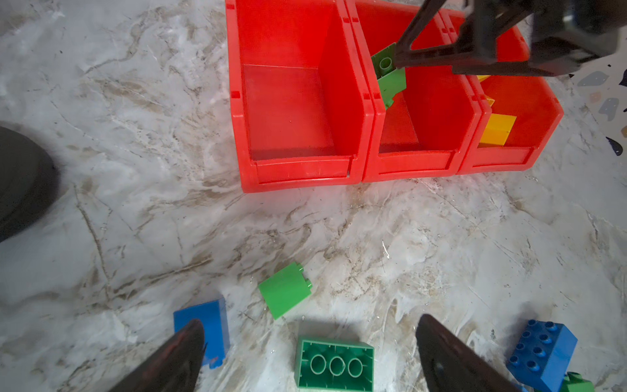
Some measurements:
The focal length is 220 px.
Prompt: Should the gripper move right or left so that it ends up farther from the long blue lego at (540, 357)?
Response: Left

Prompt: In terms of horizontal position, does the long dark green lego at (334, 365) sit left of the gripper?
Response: No

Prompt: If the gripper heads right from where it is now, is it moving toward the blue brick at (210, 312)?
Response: No

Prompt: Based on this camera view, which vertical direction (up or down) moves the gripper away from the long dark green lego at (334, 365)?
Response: Up

